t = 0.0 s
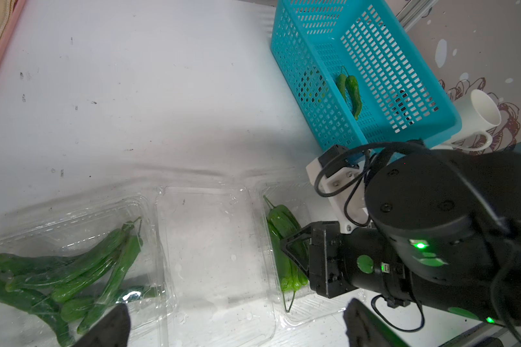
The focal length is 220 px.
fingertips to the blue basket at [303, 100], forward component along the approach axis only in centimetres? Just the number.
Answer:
37.0
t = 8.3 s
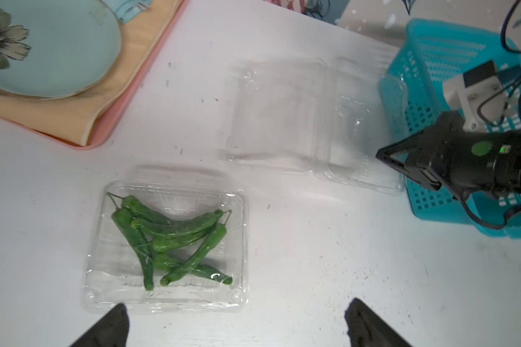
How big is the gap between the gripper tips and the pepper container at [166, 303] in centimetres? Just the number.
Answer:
22.1
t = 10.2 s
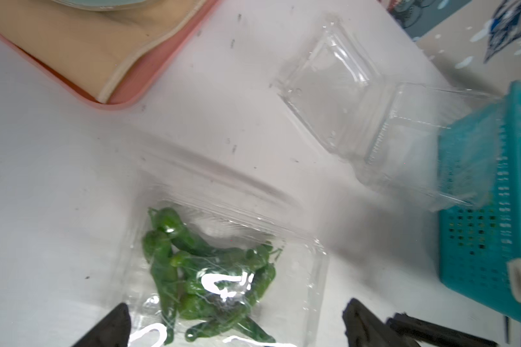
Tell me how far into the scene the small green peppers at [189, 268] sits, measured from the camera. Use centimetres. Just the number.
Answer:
17.7
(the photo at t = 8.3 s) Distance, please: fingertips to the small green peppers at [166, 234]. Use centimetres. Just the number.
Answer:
19.8
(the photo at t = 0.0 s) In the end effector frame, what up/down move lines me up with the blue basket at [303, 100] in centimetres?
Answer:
4.5 up
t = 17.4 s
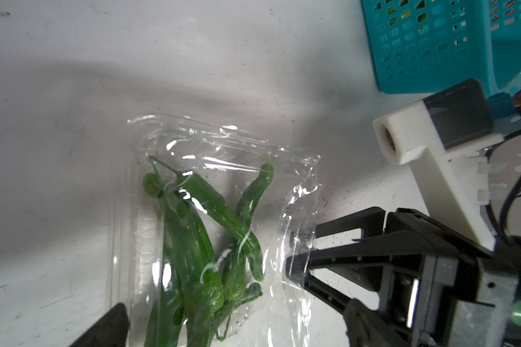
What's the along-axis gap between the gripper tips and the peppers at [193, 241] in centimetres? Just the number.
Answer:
5.4
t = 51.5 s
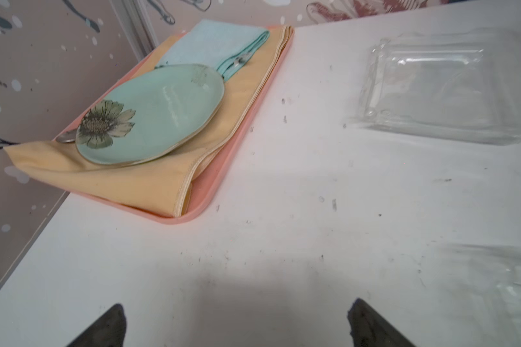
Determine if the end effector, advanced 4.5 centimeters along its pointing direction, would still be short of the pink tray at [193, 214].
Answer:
yes
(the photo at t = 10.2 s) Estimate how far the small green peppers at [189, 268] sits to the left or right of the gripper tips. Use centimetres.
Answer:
3.5 left
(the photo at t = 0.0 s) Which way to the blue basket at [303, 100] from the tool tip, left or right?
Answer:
right
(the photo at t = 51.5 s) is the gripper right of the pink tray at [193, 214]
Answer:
yes
